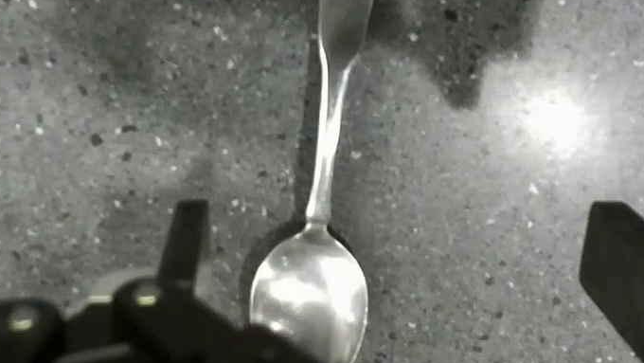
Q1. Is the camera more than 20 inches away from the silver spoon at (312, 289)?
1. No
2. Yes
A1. 1

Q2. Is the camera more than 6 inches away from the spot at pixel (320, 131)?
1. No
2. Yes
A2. 2

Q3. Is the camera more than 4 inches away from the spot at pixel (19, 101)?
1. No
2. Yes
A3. 2

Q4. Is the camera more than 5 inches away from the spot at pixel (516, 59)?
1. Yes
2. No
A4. 1

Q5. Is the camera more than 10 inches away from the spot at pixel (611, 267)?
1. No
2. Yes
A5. 1

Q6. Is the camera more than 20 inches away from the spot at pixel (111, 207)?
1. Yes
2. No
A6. 2

